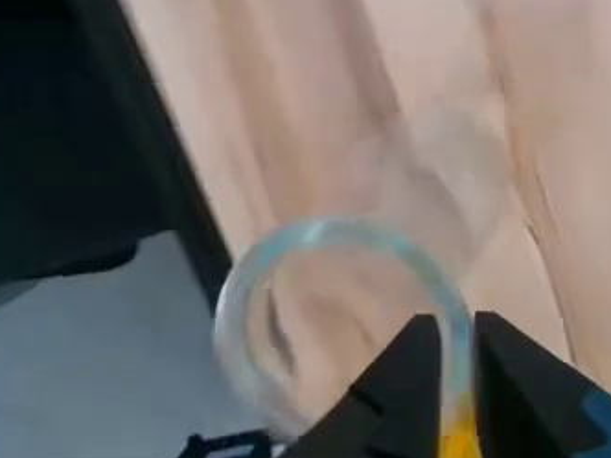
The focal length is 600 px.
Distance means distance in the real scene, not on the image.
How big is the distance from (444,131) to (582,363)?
113mm

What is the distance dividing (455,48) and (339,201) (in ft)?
0.26

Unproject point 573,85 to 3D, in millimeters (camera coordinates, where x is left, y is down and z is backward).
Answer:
(-98, -53, -206)

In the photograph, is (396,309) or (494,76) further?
(396,309)

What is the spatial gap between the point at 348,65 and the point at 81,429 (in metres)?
1.36

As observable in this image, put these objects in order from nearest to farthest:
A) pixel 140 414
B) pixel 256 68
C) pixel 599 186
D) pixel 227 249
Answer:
pixel 599 186
pixel 256 68
pixel 227 249
pixel 140 414

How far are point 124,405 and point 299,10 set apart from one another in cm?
123.7

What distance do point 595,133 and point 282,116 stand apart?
0.12 m

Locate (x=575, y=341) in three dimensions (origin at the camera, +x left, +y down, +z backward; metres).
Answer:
(-0.112, 0.047, -0.233)

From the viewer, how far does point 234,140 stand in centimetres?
26.3

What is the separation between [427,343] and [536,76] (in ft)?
0.52

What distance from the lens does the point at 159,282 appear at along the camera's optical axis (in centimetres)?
118.8

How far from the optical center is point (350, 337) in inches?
10.71

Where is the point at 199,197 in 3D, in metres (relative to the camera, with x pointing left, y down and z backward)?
(0.046, -0.014, -0.277)

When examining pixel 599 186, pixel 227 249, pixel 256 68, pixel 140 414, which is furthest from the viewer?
pixel 140 414

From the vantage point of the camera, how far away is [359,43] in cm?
23.1

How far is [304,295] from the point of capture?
0.900ft

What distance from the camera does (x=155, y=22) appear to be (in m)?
0.26

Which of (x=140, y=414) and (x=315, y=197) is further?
(x=140, y=414)

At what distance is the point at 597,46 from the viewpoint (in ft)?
0.66

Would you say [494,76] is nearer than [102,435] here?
Yes

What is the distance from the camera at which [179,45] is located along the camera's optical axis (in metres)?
0.26

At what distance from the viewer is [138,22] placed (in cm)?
26.2
